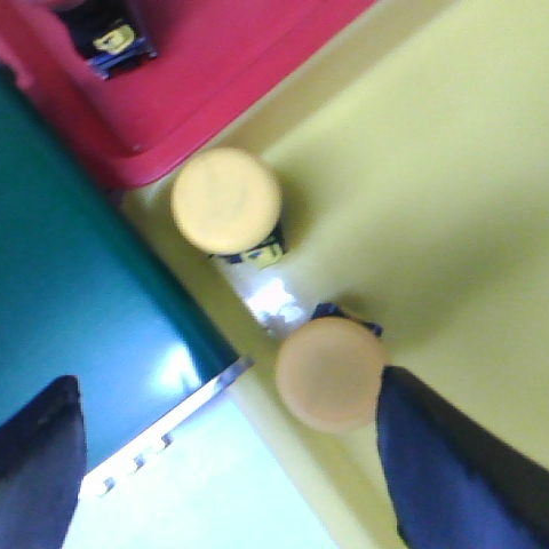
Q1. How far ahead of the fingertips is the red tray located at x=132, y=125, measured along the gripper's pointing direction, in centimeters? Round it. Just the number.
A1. 19

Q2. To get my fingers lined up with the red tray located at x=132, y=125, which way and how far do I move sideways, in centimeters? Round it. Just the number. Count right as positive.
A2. -5

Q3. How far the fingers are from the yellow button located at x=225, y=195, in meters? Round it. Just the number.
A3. 0.10

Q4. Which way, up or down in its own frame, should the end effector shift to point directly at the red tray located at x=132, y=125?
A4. up

